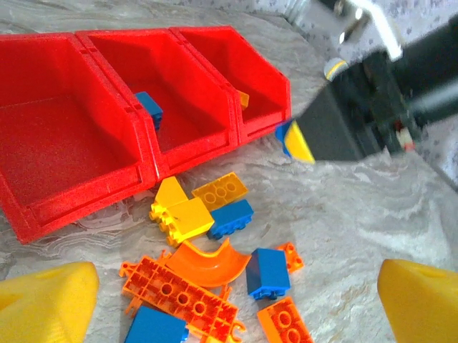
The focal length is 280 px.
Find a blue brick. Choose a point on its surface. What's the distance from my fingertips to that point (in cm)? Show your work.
Where the fingertips would meet: at (236, 277), depth ≈ 9.3 cm
Blue brick: at (153, 326), depth ≈ 20.7 cm
Ahead = object depth - fingertip depth = 20.7 - 9.3 = 11.4 cm
Right of the fingertips ≈ -6.0 cm
Down from the fingertips ≈ 8.1 cm
Distance = sqrt(ahead^2 + right^2 + down^2) = sqrt(11.4^2 + (-6.0)^2 + 8.1^2) = 15.2 cm
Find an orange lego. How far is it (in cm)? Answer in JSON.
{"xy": [283, 326], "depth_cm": 25.5}
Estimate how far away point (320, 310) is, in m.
0.30
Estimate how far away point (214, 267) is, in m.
0.28
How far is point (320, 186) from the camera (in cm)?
42.2
